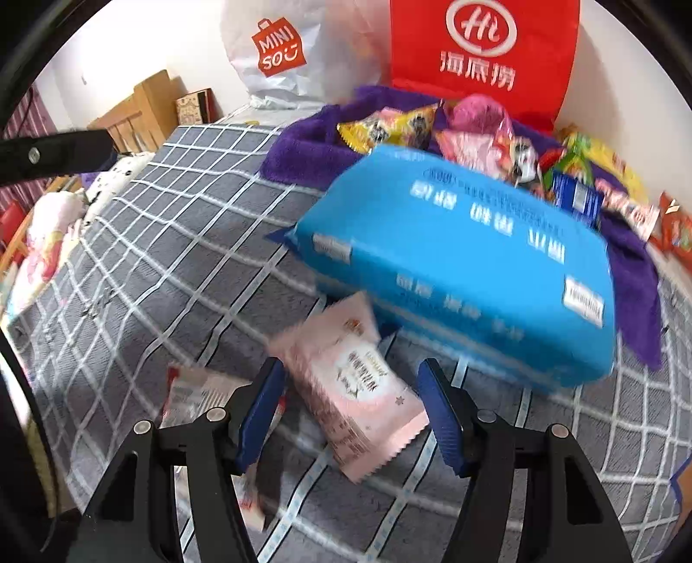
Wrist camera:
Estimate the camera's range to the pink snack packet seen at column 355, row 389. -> 113 millimeters
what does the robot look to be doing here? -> picking up a pink snack packet
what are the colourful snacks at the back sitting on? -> They're sitting on a purple cloth.
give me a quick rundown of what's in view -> A gripper is over a surface covered by a grey cloth with white grid lines, with small snack packets and a big blue pack on it. Behind them is a purple cloth with a pile of colourful wrapped snacks, plus a white Miniso bag and a red bag against the wall. Some wooden furniture and fabric show at the left.
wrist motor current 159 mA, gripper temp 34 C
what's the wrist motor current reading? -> The wrist motor current is 159 mA.
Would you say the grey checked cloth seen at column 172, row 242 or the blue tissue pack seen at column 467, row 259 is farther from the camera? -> the grey checked cloth
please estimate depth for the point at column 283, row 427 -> 117 millimeters
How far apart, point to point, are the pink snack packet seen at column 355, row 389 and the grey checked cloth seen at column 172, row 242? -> 193 millimeters
